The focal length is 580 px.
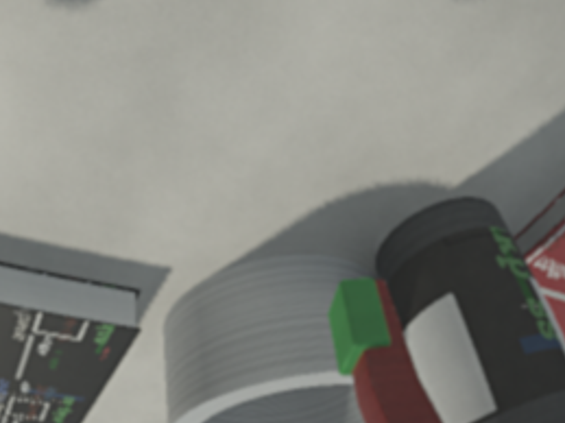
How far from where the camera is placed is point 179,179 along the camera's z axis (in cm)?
17.1

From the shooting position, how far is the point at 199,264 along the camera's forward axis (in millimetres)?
203

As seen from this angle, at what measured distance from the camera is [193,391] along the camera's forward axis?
0.187 meters

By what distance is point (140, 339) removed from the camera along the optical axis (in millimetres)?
235

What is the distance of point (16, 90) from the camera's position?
0.447 feet

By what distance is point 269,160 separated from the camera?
17.2 centimetres

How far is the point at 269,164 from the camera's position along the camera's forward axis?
17.4cm

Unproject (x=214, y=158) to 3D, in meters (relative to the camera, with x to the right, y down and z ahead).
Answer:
(-0.020, -0.016, 0.167)

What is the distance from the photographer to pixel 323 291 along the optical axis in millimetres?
200

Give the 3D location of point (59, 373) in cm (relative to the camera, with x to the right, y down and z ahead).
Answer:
(-8.7, 6.7, 21.3)

